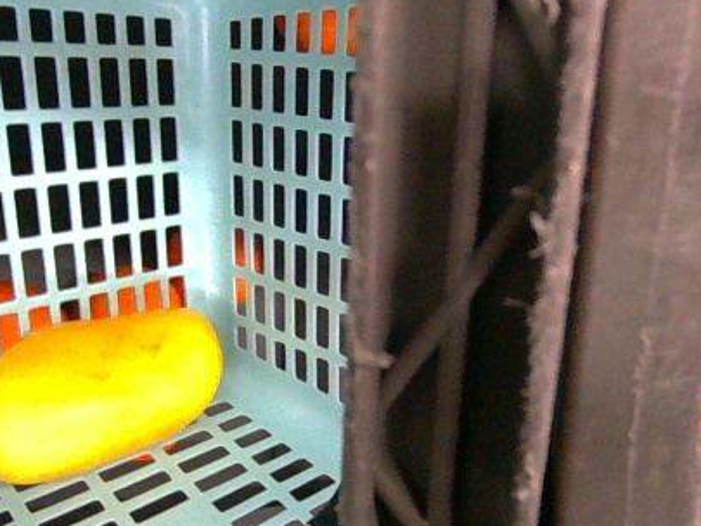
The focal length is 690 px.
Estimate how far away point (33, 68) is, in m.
0.27
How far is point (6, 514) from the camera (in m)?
0.24
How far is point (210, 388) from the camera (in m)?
0.30
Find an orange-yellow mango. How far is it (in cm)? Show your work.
Position in the image: (90, 395)
Endpoints: (70, 322), (116, 460)
Apparent span = sqrt((116 - 70)^2 + (460 - 322)^2) = 145 px
Actual span: about 5.8 cm
Depth = focal length * actual span / apparent span = 690 * 5.8 / 145 = 27.6 cm
